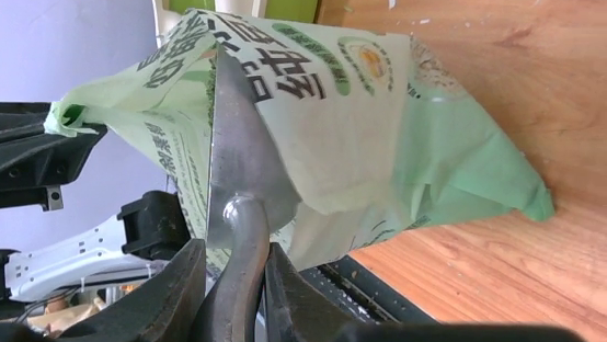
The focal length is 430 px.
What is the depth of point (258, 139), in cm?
15.1
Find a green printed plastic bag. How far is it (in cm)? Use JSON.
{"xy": [391, 151], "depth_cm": 18.6}
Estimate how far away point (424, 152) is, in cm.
20.0
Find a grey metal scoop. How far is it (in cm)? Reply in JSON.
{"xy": [252, 201], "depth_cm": 14.9}
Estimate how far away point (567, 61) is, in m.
0.238
